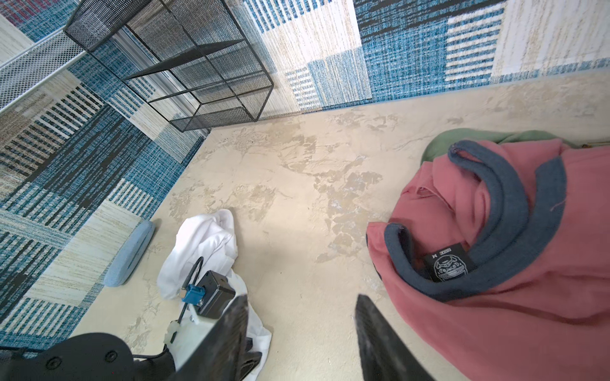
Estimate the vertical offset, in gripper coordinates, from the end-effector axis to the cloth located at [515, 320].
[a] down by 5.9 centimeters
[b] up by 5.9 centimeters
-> a
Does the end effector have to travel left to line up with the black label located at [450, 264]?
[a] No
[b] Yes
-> a
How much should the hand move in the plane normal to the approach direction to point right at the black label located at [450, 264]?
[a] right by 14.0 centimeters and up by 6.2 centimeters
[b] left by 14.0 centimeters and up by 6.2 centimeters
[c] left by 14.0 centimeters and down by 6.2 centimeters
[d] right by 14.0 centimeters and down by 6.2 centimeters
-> d
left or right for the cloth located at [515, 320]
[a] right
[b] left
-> a
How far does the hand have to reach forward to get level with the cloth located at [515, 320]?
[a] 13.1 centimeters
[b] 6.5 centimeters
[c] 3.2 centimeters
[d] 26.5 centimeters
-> c
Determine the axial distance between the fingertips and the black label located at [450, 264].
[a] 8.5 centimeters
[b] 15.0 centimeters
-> a
